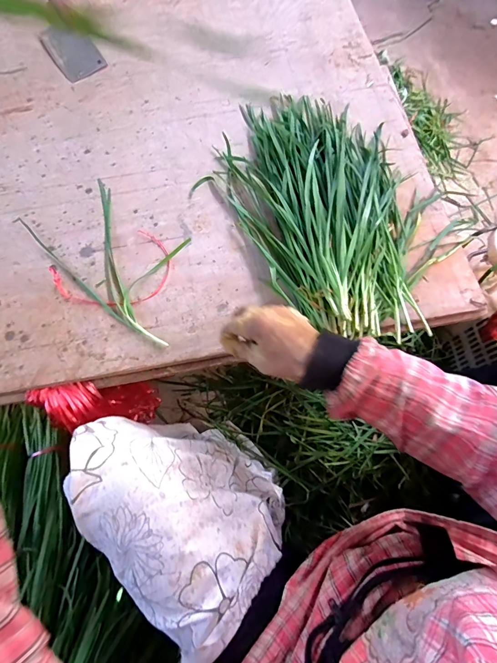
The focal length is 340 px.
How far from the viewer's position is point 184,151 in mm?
610

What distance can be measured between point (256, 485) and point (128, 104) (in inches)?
28.65

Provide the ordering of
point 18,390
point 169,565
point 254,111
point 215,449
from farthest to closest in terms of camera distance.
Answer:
point 254,111 > point 215,449 > point 18,390 > point 169,565

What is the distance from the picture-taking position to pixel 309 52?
2.239ft

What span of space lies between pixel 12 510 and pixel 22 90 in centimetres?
77.4

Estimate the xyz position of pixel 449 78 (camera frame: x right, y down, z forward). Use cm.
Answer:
(72.3, -91.1, 123.7)

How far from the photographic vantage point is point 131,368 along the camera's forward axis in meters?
0.475

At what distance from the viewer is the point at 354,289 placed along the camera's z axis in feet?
1.478

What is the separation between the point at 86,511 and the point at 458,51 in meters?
1.780

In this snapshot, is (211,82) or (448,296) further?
(211,82)

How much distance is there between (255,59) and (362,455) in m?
0.805

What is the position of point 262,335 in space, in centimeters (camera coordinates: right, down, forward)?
(1.4, 0.4, 34.4)

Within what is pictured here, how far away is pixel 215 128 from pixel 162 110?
0.377 ft

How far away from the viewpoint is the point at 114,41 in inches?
28.48

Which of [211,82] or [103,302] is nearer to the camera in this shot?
[103,302]

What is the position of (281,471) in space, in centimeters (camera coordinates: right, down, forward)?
(6.7, 28.7, 70.6)

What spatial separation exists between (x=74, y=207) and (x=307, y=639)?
0.665 m

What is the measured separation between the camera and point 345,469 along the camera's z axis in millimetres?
674

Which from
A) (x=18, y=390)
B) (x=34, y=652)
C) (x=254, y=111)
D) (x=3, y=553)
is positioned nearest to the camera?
(x=34, y=652)

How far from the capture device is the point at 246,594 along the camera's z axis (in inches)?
14.42

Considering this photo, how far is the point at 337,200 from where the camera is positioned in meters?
0.491

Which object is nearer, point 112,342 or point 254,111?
point 112,342

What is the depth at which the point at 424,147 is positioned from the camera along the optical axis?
103.9 centimetres
